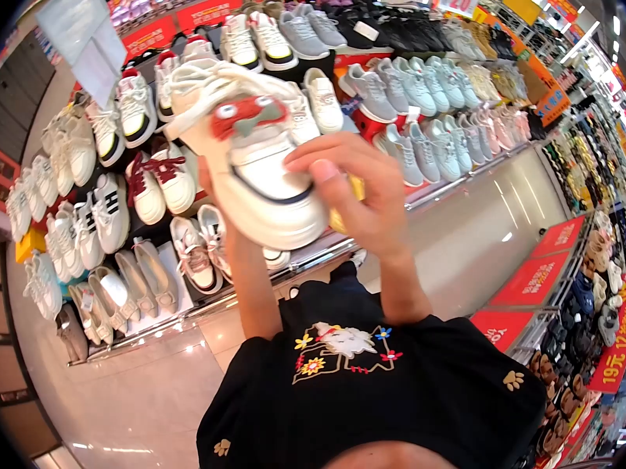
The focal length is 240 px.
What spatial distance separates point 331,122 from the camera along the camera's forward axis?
64.5cm

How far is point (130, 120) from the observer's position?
0.444 meters

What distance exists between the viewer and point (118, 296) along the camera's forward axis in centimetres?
55.2

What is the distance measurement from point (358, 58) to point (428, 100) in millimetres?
306

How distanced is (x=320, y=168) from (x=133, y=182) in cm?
57.7

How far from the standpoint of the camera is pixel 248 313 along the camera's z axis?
0.363 meters

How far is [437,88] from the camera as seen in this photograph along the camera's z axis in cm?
71.3

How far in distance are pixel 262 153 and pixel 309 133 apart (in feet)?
1.629

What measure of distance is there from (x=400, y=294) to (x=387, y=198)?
0.523 ft

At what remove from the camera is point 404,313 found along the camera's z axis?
0.330 meters

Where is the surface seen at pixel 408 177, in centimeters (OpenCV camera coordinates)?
(31.8, -19.2, 74.8)

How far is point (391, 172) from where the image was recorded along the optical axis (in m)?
0.169

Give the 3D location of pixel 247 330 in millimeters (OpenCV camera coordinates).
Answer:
(-113, 164, 379)

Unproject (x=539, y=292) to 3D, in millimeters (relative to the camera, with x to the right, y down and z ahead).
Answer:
(1538, 412, 1055)

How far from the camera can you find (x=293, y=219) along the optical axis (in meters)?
0.183

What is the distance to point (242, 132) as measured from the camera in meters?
0.152

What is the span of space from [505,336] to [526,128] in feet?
4.094
